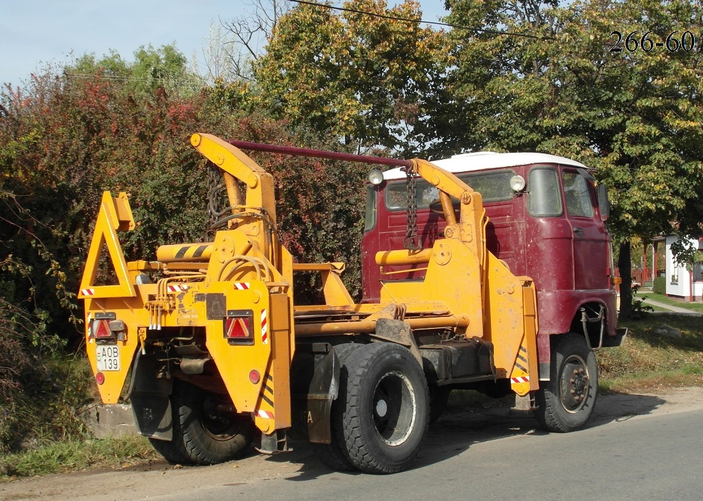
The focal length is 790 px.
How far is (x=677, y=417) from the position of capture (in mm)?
9695

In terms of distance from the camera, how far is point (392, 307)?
23.1ft

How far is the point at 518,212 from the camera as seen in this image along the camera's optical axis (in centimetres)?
864

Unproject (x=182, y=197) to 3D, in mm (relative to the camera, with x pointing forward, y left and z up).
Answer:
(10555, 2264, 716)

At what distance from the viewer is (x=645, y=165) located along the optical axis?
14.4 meters

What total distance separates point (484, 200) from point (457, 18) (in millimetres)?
9719

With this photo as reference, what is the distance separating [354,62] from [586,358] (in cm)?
979

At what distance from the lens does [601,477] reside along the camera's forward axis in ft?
20.5

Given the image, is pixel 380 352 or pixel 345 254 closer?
pixel 380 352

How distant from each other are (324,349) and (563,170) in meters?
4.00

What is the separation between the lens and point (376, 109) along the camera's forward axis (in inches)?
680

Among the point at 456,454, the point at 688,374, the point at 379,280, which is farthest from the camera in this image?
the point at 688,374

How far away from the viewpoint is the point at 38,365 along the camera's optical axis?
8.26 meters

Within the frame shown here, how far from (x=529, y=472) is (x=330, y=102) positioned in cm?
1153

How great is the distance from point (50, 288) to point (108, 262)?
2.44 ft

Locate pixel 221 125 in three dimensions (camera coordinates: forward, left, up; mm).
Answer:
(12141, 2006, 1932)

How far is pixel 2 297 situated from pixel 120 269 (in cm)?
277

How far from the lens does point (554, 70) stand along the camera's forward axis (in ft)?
47.9

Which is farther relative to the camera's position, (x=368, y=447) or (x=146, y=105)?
(x=146, y=105)

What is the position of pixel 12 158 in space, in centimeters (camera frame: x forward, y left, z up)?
(911, 392, 106)

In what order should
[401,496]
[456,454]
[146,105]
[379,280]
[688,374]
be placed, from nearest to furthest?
[401,496]
[456,454]
[379,280]
[146,105]
[688,374]

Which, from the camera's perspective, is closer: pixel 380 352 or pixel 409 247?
pixel 380 352

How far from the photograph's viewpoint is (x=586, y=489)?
584 cm
